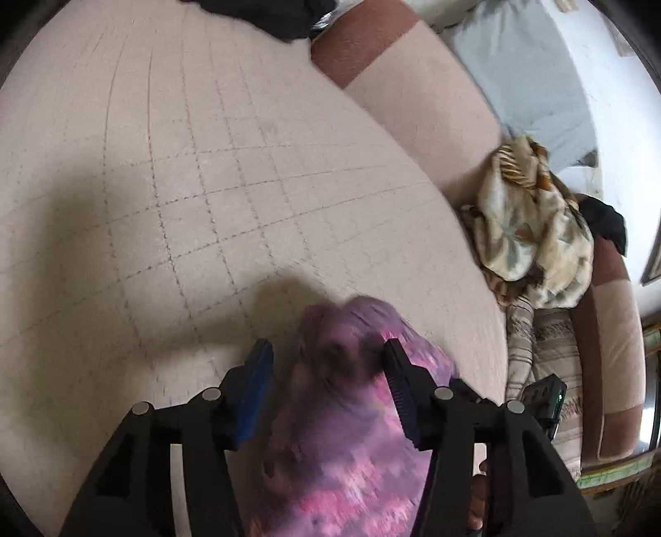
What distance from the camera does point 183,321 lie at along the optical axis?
0.402 feet

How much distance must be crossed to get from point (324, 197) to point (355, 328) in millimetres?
150

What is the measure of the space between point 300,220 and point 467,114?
0.449 metres

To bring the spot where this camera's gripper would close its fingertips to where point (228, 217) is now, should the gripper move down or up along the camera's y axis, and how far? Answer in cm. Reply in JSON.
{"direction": "up", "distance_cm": 7.4}

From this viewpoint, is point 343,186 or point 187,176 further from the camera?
point 343,186

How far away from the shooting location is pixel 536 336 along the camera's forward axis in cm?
57.7

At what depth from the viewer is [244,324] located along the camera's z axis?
0.147 metres

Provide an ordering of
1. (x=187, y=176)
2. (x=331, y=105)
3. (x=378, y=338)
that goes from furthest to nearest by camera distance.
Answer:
(x=331, y=105) → (x=187, y=176) → (x=378, y=338)

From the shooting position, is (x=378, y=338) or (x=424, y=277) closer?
(x=378, y=338)

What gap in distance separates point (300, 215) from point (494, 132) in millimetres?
524

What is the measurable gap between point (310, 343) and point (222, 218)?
10.0 cm

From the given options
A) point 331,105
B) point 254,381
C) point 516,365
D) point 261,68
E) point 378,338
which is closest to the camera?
point 254,381

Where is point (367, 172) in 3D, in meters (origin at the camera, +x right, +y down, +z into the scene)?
(0.051, -0.134, 0.306)

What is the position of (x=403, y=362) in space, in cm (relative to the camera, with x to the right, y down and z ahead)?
(3.0, 3.5, 9.4)

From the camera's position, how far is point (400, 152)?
420 millimetres

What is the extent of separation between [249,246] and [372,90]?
385 mm

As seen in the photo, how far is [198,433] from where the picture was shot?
54mm

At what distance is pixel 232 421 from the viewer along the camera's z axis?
67 millimetres

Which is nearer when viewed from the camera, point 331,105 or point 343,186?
point 343,186

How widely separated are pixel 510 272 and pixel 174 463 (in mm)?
630

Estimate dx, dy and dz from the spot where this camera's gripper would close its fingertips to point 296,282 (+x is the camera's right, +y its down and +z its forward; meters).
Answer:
(-0.023, -0.030, 0.050)

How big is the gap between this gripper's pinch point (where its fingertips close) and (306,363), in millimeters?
17

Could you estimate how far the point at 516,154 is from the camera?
0.403 m

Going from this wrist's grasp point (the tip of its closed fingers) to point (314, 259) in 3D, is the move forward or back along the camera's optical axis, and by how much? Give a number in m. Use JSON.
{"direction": "forward", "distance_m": 0.069}

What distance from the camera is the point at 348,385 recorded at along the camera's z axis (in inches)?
4.28

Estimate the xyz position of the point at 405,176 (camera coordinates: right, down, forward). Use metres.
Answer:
(0.130, -0.168, 0.392)

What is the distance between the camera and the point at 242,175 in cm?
17.5
